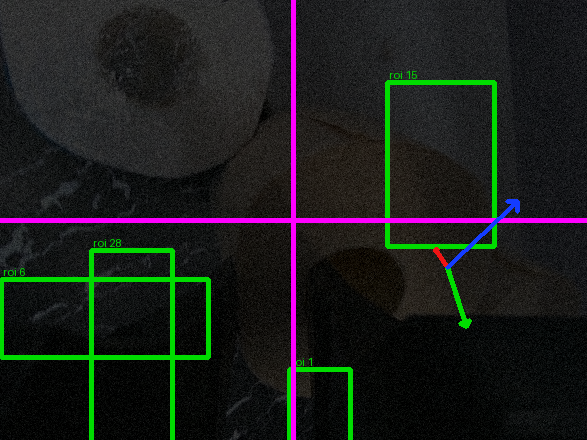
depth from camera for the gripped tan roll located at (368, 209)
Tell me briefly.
The gripped tan roll located at (368, 209) has a depth from the camera of 12.3 centimetres.
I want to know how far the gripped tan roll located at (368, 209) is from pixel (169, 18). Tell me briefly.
The Euclidean distance from the gripped tan roll located at (368, 209) to pixel (169, 18) measures 11.4 centimetres.
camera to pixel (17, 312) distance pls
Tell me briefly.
Looking through the camera, pixel (17, 312) is about 26.5 centimetres away.
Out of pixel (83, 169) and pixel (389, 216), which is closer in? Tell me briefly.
From the camera's viewpoint, the closer of pixel (83, 169) and pixel (389, 216) is pixel (389, 216).
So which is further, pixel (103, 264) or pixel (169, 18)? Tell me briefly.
Between pixel (169, 18) and pixel (103, 264), the one that lies farther from the camera is pixel (103, 264).
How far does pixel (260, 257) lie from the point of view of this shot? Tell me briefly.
Pixel (260, 257) sits 12.4 centimetres from the camera.
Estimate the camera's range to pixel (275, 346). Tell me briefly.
The range from the camera to pixel (275, 346) is 13.9 centimetres.
